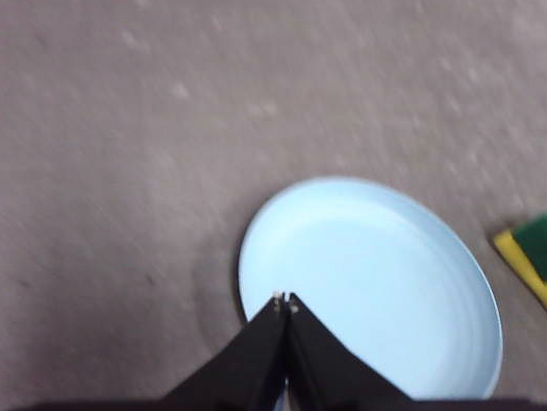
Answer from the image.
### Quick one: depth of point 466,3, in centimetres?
73.8 centimetres

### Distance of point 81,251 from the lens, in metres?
0.319 metres

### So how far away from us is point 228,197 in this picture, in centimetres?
38.0 centimetres

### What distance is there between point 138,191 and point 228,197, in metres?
0.069 metres

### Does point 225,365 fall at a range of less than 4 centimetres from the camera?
no

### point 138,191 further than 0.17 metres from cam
yes

